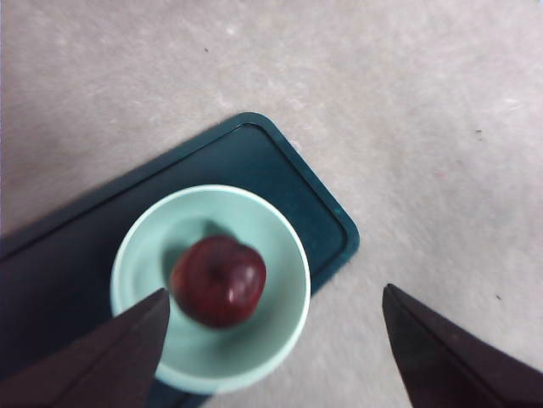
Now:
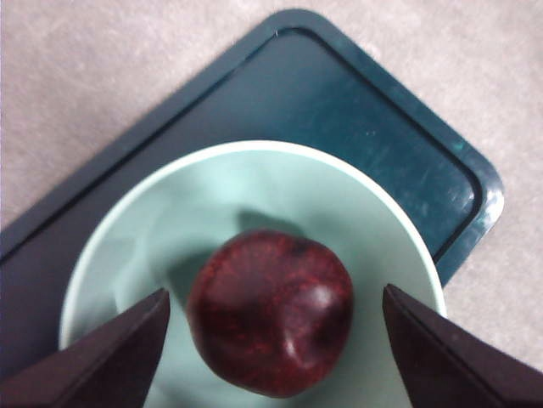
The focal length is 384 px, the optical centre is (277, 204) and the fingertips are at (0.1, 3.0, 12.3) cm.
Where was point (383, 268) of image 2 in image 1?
[284, 269]
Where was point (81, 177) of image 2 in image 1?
[106, 189]
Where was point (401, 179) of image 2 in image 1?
[303, 224]
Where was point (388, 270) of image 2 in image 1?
[286, 271]
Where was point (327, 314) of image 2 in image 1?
[252, 280]
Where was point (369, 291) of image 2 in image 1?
[275, 282]
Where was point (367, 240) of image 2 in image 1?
[278, 251]
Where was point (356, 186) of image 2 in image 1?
[275, 219]
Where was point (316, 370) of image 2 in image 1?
[244, 309]
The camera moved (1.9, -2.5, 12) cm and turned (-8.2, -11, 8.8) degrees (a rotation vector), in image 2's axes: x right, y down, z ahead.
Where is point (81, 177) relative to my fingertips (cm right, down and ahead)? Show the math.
Same point in image 1: (106, 189)
Lens distortion: small
Without the rotation = (106, 189) rotated by (8.2, 11, -8.8) degrees = (182, 156)
Shift in x = 182 - 81 = 101 px
Pixels from centre = 182 - 277 = -95 px
Depth = (focal length * move right - pixels from centre * move ahead) / shift = (384 * 1.9 - (-95) * 12) / 101 = (729.6 - (-1140)) / 101 = 1869.6 / 101 = 18.5 cm
Right of the camera = (x - centre x) * depth / focal length = (81 - 277) * 18.5 / 384 = -9.4 cm
Down from the camera = (y - centre y) * depth / focal length = (177 - 204) * 18.5 / 384 = -1.3 cm
From the fingertips = (right, down, depth) - fingertips = (-9.4, -1.3, 18.5) - (0.1, 3.0, 12.3) = (-9.5, -4.3, 6.2) cm
Would the fingertips close on that exact spot? no
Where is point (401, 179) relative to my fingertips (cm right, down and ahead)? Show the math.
Same point in image 1: (303, 224)
Lens distortion: small
Without the rotation = (303, 224) rotated by (8.2, 11, -8.8) degrees = (378, 159)
Shift in x = 378 - 401 = -23 px
Pixels from centre = 378 - 277 = 101 px
Depth = (focal length * move right - pixels from centre * move ahead) / shift = (384 * 1.9 - 101 * 12) / (-23) = (729.6 - 1212) / (-23) = -482.4 / (-23) = 21.0 cm
Right of the camera = (x - centre x) * depth / focal length = (401 - 277) * 21.0 / 384 = 6.8 cm
Down from the camera = (y - centre y) * depth / focal length = (179 - 204) * 21.0 / 384 = -1.4 cm
From the fingertips = (right, down, depth) - fingertips = (6.8, -1.4, 21.0) - (0.1, 3.0, 12.3) = (6.7, -4.4, 8.7) cm
Would the fingertips close on that exact spot? no
